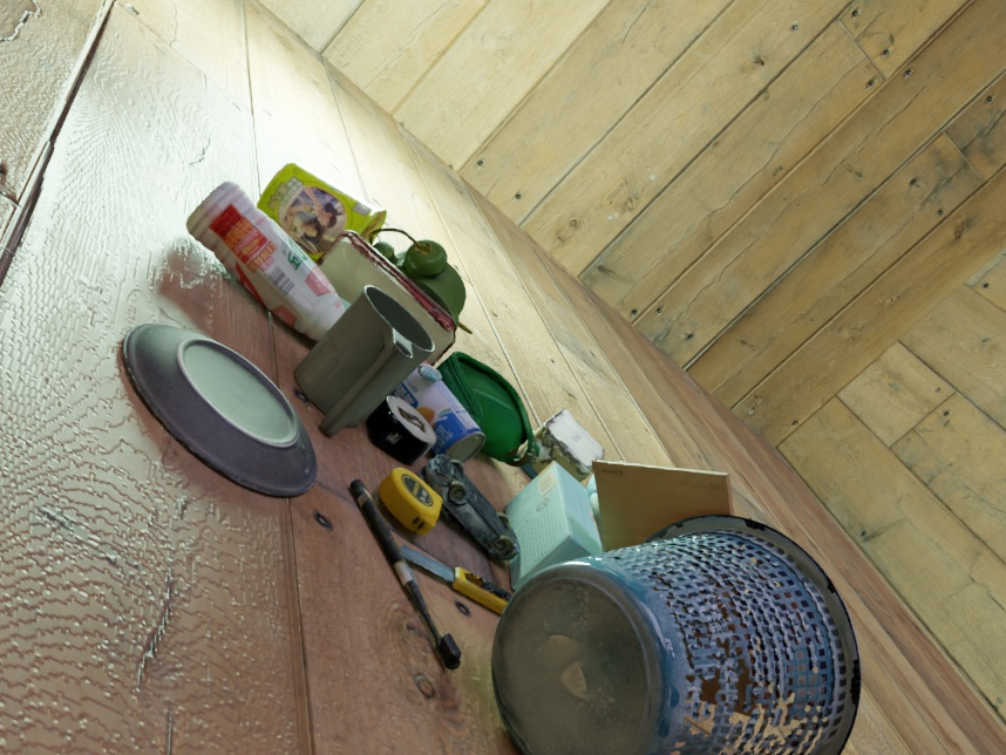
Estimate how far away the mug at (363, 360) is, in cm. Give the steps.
Edges: (420, 326), (319, 428)
Physical span ≈ 12.7 cm
Apparent span = √((420 − 319)² + (428 − 326)²) = 144 px
Focal length ≈ 1080 px
Depth = focal length × physical span ÷ apparent span = 1080 × 12.7 ÷ 144 = 95.2 cm
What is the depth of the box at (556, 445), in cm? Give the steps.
Edges: (532, 477), (585, 428)
Physical span ≈ 8.9 cm
Apparent span = √((585 − 532)² + (477 − 428)²) = 72 px
Depth = focal length × physical span ÷ apparent span = 1080 × 8.9 ÷ 72 = 133.5 cm
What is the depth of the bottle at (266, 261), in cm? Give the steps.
Edges: (203, 200), (331, 327)
Physical span ≈ 17.6 cm
Apparent span = √((331 − 203)² + (327 − 200)²) = 180 px
Depth = focal length × physical span ÷ apparent span = 1080 × 17.6 ÷ 180 = 105.6 cm
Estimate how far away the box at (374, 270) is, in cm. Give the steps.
Edges: (330, 249), (448, 350)
Physical span ≈ 16.7 cm
Apparent span = √((448 − 330)² + (350 − 249)²) = 155 px
Depth = focal length × physical span ÷ apparent span = 1080 × 16.7 ÷ 155 = 116.4 cm
